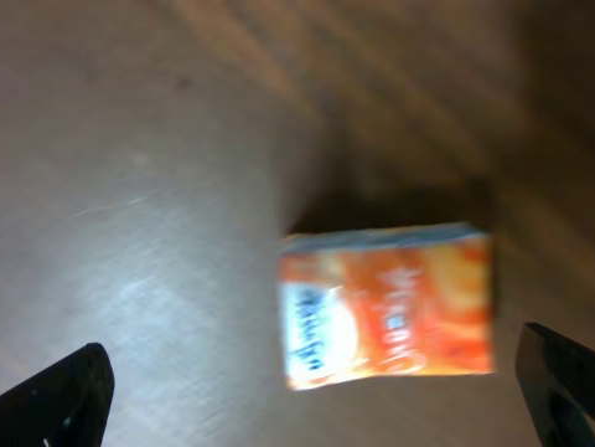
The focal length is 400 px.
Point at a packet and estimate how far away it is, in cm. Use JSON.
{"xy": [384, 303], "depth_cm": 13.6}
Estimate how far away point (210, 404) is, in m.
0.178
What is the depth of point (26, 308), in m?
0.176
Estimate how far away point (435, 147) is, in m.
0.161
